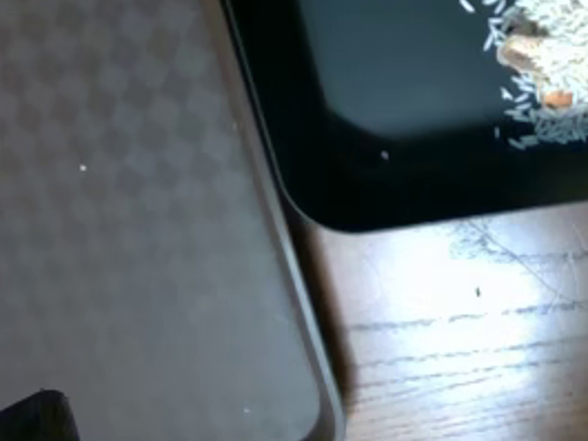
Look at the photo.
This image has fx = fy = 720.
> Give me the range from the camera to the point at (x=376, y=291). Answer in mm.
Estimated at 315 mm.
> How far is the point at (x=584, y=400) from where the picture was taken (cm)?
Roughly 30.8 cm from the viewpoint.
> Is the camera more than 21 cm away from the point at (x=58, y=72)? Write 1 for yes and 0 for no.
1
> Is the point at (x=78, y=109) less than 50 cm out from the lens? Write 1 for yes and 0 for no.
1
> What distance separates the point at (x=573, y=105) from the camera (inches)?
The depth is 10.0 in.
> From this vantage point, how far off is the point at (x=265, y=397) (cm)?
It's about 35.4 cm away.
